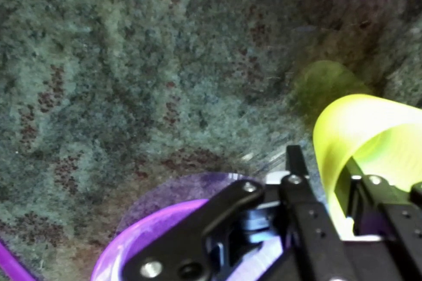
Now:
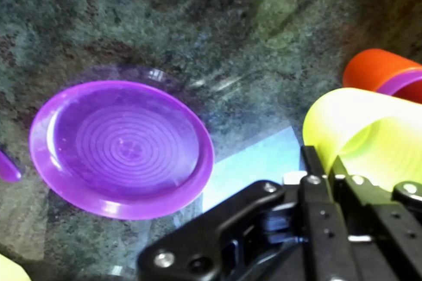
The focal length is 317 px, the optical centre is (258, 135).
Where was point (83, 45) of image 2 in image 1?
[159, 160]
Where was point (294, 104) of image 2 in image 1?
out of view
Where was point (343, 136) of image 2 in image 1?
moved
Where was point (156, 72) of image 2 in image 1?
hidden
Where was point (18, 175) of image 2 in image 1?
out of view
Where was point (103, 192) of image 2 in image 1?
out of view
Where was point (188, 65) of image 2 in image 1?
hidden
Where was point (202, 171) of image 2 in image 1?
out of view
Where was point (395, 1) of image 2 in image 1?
out of view
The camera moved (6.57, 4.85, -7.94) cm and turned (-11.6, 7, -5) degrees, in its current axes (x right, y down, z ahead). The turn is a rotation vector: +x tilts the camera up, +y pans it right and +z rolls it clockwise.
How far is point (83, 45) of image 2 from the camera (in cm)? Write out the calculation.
Match in image 1: (159, 160)
Lens distortion: small
Without the rotation = (159, 160) rotated by (11.6, -7, 5) degrees = (115, 84)
Parallax in y = 84 - 45 = 39 px
Pixels from centre = 84 - 135 = -51 px
Depth = (focal length * move down - pixels from centre * move ahead) / parallax = (317 * 4.85 - (-51) * (-7.94)) / 39 = (1537.45 - 404.94) / 39 = 1132.51 / 39 = 29.0 cm
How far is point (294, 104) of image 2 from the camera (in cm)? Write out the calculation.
Match in image 1: out of view, so can't triangulate
Depth: about 35.6 cm
